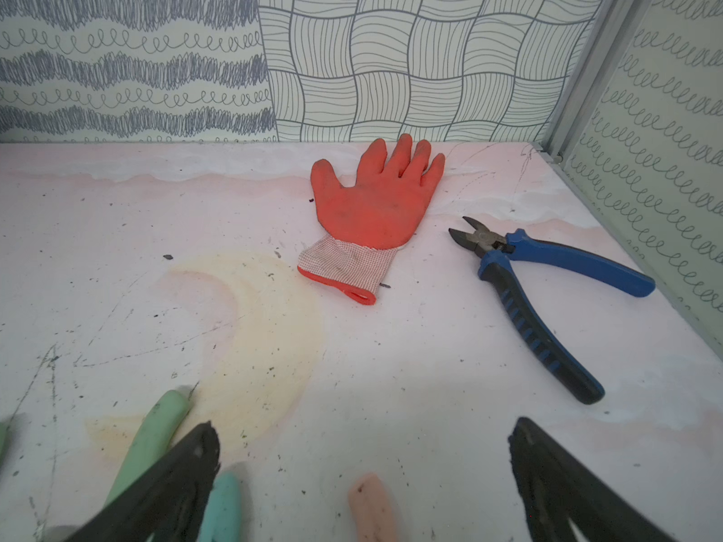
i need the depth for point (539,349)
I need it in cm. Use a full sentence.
The distance from the camera to point (539,349) is 20 cm.
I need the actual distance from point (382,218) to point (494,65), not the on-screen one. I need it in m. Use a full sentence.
Point (382,218) and point (494,65) are 0.27 m apart.
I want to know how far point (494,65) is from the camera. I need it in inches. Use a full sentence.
Looking through the camera, point (494,65) is about 15 in away.
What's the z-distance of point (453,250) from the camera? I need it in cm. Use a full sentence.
The z-distance from the camera to point (453,250) is 27 cm.
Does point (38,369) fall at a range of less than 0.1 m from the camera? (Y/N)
N
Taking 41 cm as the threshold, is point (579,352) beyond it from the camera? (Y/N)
N
